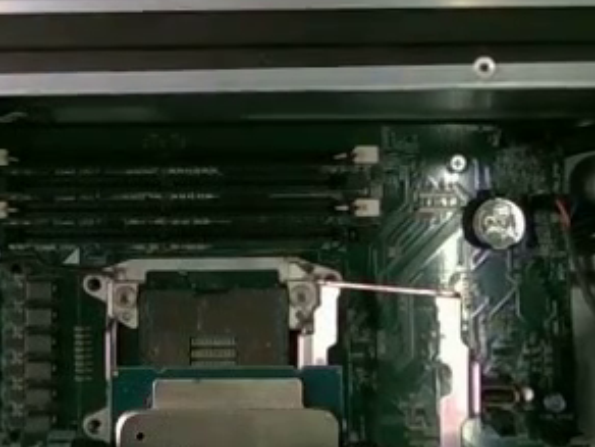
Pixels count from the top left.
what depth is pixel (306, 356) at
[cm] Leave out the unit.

32.2

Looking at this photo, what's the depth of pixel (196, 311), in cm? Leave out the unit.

32.2

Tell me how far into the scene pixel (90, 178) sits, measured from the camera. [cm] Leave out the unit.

31.8

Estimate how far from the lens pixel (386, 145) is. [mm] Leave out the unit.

334

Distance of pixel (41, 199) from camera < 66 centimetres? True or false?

true

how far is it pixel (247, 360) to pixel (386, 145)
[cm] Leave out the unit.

10.2

